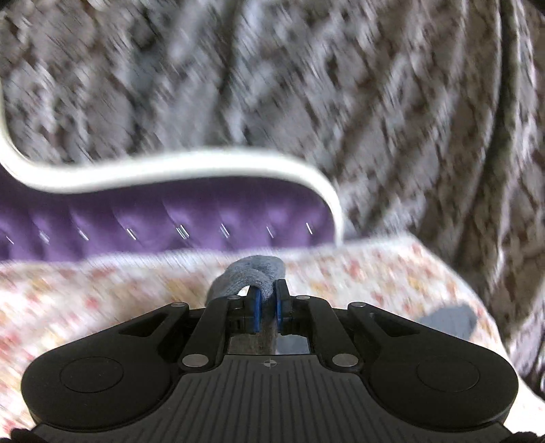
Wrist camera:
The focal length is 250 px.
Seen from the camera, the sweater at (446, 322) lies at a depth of 354 millimetres.
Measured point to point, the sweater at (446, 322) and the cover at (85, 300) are 584 millimetres apart.
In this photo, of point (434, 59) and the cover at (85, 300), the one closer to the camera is the cover at (85, 300).
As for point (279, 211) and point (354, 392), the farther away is point (279, 211).
